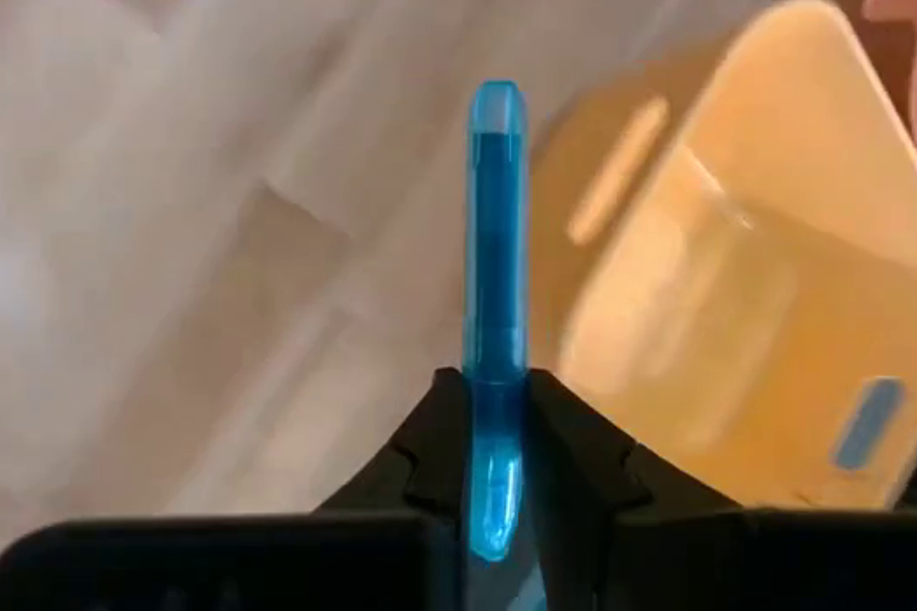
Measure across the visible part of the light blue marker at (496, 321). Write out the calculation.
Physical span ≈ 1.1 cm
Endpoints: (464, 321), (526, 321)
Span in pixels = 526 - 464 = 62 px
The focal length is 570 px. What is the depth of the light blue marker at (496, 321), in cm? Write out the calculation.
Distance = focal length × physical span / span in pixels = 570 × 1.1 / 62 = 10.1 cm
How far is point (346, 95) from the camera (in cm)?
18.4
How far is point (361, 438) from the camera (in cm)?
21.6
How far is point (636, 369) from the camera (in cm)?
26.8
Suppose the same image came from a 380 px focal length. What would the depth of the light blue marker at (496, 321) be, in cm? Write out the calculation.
Distance = focal length × physical span / span in pixels = 380 × 1.1 / 62 = 6.7 cm
